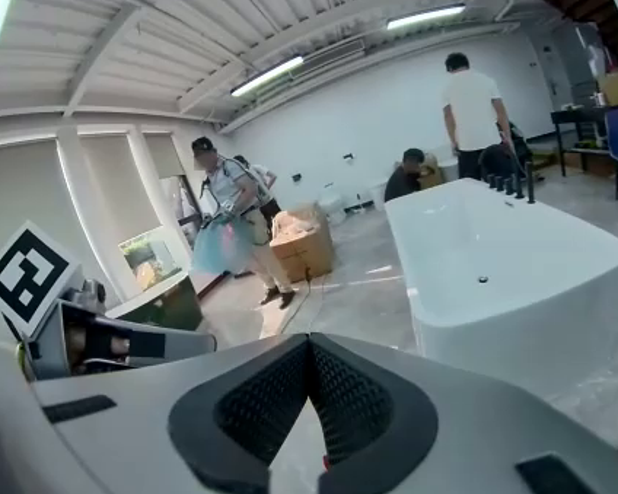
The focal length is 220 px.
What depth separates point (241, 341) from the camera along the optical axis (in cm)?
168.6

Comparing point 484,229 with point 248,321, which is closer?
point 484,229

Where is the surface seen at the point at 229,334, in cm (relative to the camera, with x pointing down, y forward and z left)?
(78.4, 184.1, 69.9)

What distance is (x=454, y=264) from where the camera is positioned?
1.380 metres

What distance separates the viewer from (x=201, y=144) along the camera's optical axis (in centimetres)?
159.3

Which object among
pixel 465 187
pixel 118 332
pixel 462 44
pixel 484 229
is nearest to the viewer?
pixel 118 332

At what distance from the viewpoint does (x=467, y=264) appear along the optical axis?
1.314 m

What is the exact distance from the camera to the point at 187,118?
327.0 centimetres

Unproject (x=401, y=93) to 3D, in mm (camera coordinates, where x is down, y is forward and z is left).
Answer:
(-2787, 3289, -1719)

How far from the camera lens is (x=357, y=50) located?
267.5cm

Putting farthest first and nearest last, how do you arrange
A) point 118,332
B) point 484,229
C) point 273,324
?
point 273,324 → point 484,229 → point 118,332

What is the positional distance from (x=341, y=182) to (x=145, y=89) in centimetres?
365.1

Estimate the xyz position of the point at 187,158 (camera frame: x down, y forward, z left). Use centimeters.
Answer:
(-147.6, 325.5, 207.7)

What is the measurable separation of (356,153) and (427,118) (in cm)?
151.2

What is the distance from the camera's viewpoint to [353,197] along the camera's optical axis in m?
4.265

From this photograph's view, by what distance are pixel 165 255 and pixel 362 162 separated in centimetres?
376.0

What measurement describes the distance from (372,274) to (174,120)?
12.656 ft

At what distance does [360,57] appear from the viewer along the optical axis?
2.917 meters

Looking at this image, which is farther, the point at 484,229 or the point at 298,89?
the point at 298,89

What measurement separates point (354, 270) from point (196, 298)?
1.705 metres

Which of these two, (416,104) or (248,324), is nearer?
(248,324)

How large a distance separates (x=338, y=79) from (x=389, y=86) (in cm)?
98.0

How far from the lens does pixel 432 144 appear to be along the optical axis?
11.393 ft
